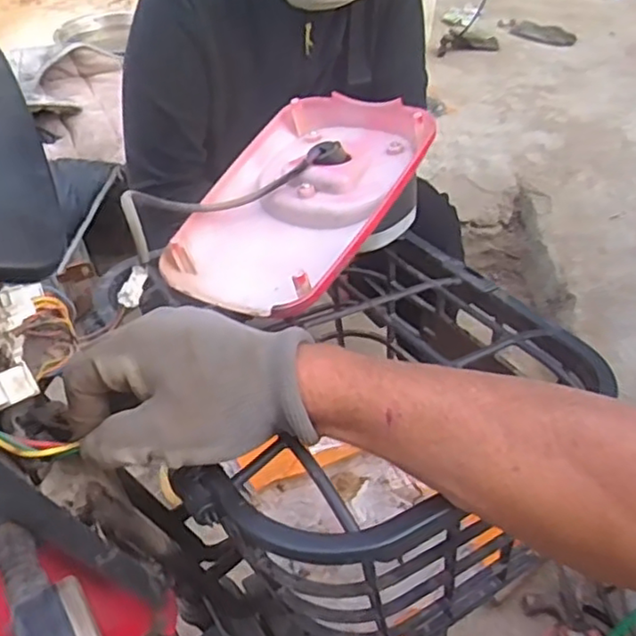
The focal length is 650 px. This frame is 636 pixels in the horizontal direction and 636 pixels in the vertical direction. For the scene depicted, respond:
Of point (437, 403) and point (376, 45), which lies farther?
point (376, 45)

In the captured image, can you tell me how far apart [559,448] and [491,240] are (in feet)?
4.722

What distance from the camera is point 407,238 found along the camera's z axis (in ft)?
1.902

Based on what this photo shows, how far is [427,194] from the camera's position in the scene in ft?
3.384

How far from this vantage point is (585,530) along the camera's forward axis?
309 millimetres

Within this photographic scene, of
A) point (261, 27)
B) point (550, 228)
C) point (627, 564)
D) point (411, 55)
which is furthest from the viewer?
point (550, 228)

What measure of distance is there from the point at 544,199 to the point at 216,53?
102.2cm

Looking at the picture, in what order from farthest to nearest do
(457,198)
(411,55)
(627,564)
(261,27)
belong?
(457,198)
(411,55)
(261,27)
(627,564)

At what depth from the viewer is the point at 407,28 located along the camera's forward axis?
37.60 inches

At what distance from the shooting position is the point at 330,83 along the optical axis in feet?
3.033

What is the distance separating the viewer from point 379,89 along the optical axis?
0.979 metres

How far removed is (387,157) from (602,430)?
0.294 m

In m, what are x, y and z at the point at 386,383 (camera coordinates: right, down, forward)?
(0.034, 0.032, 0.324)

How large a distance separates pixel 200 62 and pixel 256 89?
0.087m

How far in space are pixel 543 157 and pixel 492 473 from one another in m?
1.588

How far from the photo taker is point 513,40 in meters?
2.399

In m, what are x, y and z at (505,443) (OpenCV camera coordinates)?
(0.090, 0.060, 0.315)

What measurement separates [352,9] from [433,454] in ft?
2.473

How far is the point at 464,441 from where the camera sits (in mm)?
314

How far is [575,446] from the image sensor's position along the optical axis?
12.08 inches

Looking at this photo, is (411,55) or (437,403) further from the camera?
(411,55)

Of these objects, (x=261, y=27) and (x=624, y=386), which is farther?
(x=624, y=386)

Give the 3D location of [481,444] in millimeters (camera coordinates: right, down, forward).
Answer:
(78, 61, 313)
